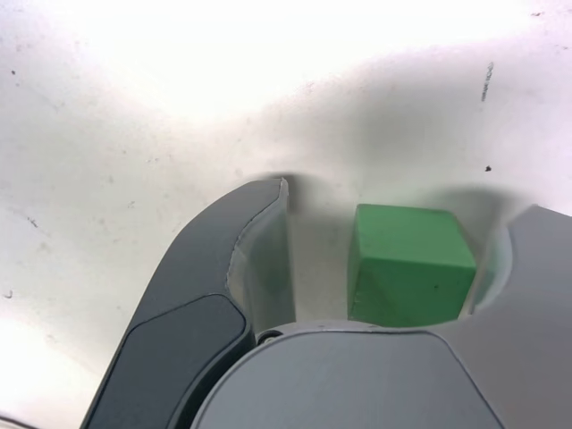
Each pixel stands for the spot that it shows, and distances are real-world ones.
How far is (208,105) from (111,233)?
0.094m

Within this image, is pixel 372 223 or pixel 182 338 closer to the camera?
pixel 182 338

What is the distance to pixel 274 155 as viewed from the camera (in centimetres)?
15.0

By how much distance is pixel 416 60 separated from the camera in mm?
123

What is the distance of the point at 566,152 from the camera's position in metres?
0.131

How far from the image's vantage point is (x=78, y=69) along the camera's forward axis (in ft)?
0.468

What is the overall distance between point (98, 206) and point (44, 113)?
0.161ft

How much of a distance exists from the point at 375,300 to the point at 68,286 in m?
0.190

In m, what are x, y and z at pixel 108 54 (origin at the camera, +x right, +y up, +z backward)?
(-0.070, 0.064, -0.138)

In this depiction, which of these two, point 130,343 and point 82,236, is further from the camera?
point 82,236

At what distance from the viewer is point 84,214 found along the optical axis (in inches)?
7.20

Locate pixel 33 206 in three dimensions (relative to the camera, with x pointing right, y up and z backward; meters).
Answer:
(-0.134, 0.004, -0.186)

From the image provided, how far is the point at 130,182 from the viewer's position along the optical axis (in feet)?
0.551

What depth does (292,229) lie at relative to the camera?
16.8cm

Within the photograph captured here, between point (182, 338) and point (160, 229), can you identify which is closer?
point (182, 338)

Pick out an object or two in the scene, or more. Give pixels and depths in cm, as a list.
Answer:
- green cube (410, 263): 11.7 cm

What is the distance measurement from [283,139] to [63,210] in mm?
126

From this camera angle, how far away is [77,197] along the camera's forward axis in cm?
17.8
